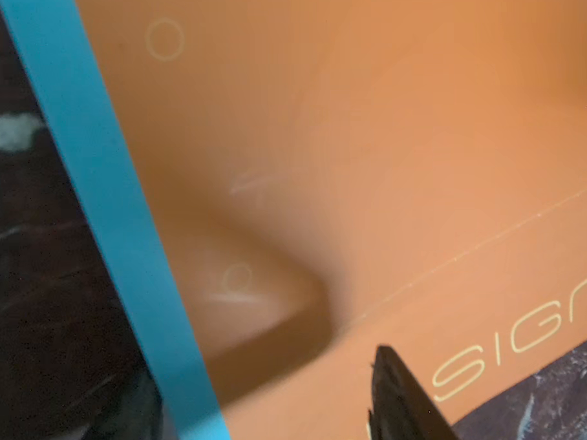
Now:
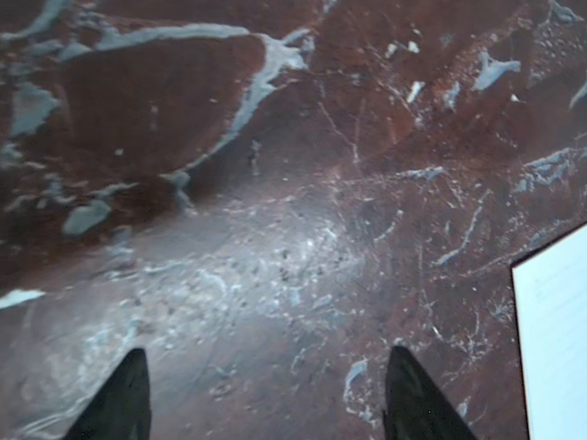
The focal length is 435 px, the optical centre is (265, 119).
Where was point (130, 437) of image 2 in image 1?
on the gripper
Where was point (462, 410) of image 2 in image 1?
out of view
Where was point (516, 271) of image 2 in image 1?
out of view
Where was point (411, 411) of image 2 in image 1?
on the gripper
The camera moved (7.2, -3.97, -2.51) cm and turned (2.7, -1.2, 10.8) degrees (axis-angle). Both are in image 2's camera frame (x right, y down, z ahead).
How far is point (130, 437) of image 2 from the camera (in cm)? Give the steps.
Same point in image 1: it moves with the camera, so can't triangulate
Estimated depth ≈ 8.0 cm
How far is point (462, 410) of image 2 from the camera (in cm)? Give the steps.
Same point in image 1: out of view, so can't triangulate
Estimated depth ≈ 19.1 cm
